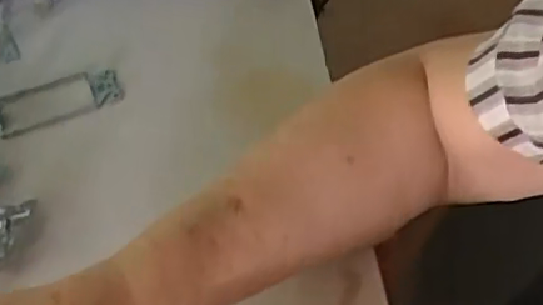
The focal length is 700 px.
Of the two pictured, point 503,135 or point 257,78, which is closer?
point 503,135

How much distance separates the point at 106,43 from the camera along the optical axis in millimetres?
540

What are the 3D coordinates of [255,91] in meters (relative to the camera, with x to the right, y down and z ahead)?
(-0.012, -0.045, 0.520)

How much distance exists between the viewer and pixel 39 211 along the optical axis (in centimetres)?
45.9

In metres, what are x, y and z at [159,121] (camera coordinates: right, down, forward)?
(-0.082, -0.022, 0.507)

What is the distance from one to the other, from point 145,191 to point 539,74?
27.0cm

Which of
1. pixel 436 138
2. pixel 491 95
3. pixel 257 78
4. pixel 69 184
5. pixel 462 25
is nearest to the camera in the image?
pixel 491 95

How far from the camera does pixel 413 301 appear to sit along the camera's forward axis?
1.009m

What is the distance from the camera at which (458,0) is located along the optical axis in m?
1.100

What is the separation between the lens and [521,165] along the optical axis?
1.270ft

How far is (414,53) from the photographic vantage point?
419 mm

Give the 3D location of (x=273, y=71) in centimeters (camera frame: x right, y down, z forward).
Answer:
(0.1, -6.1, 52.8)

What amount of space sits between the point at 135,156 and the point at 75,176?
0.144ft

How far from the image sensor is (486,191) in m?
0.423

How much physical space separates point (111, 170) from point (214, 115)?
0.279ft

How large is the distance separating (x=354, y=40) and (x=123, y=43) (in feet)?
1.985

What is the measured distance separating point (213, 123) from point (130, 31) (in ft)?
0.342

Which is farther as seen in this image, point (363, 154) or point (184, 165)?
point (184, 165)

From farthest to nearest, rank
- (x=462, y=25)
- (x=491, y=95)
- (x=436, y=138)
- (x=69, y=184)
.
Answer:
(x=462, y=25)
(x=69, y=184)
(x=436, y=138)
(x=491, y=95)

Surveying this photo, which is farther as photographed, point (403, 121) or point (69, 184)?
point (69, 184)

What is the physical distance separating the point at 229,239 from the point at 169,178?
0.523ft

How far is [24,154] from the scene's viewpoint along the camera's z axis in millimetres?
481

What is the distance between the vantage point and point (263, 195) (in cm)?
34.9
